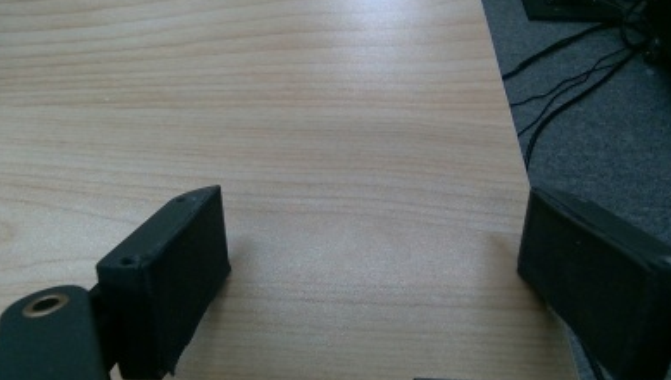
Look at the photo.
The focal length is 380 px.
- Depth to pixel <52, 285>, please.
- 10.0 cm
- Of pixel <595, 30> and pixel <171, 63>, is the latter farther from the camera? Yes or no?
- No
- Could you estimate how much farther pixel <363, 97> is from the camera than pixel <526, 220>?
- 4.7 cm
